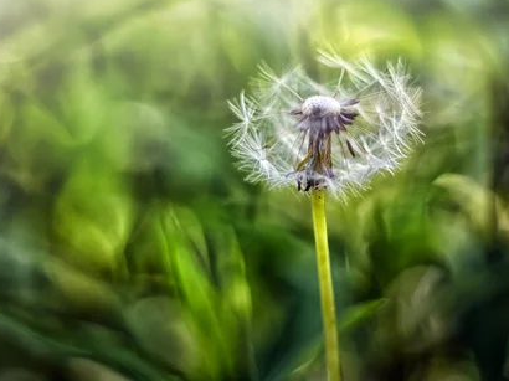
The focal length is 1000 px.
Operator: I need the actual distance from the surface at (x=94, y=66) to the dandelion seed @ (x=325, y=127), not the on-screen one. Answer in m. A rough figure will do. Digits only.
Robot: 0.06
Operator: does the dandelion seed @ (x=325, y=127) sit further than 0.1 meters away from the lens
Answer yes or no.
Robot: Yes.
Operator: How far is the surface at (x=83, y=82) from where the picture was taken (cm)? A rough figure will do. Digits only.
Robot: 23
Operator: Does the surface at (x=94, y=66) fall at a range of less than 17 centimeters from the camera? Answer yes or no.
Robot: No.
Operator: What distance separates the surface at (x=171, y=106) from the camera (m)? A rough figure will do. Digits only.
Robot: 0.23
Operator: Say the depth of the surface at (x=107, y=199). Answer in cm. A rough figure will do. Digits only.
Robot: 23
